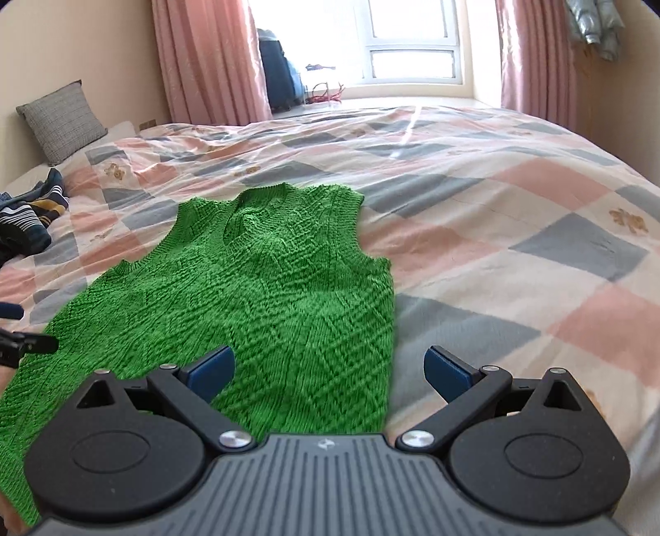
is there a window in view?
Yes, at the back.
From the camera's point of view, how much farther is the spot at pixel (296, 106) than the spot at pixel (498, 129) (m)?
~1.299 m
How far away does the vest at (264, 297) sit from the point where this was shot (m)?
~0.268 m
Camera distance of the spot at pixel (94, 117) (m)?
~1.035 m
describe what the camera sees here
A green knitted sleeveless top lies on a bed with a pink, grey and cream checked cover, with a black and blue gripper in the foreground and a bright window with pink curtains behind.
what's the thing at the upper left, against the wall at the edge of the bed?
It's a grey cushion.
